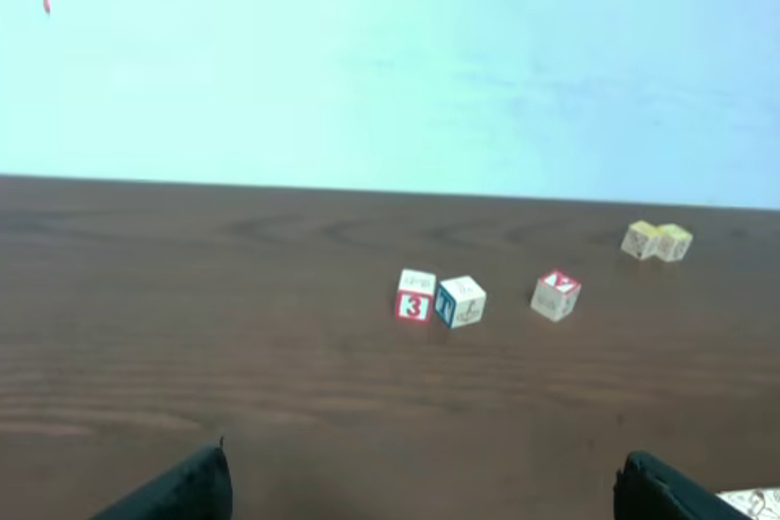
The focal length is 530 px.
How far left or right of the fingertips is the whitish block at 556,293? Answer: 113 mm to the right
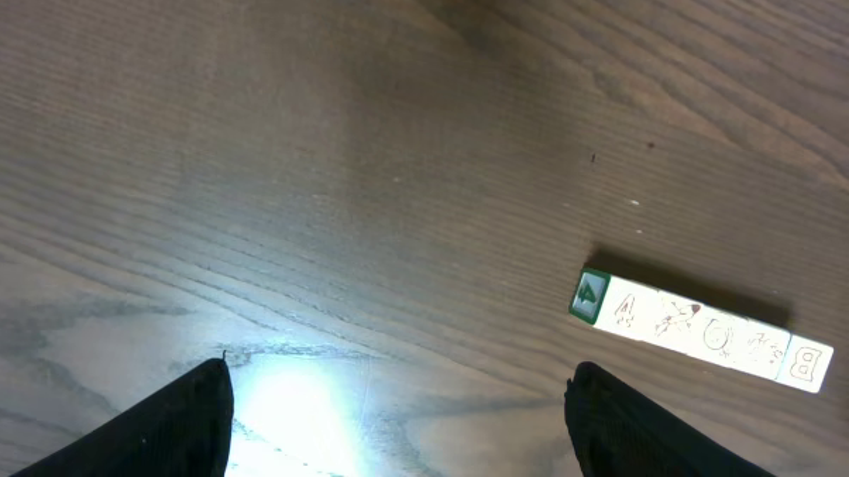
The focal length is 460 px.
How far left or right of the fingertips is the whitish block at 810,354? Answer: 241 mm to the right
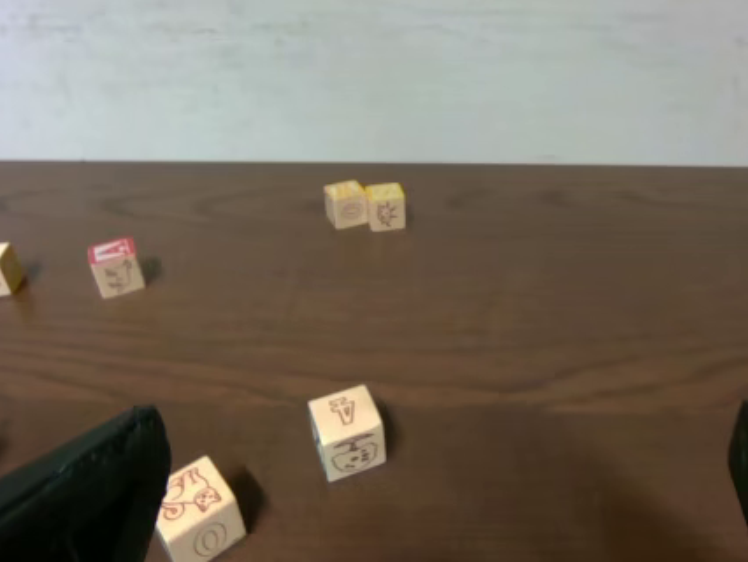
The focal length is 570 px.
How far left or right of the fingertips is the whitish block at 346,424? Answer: 44 mm to the left
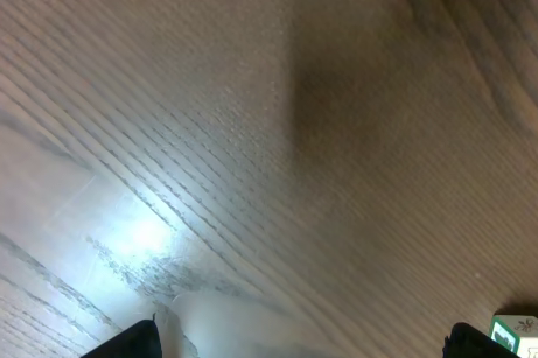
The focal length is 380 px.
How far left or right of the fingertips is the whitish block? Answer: 141 mm to the right
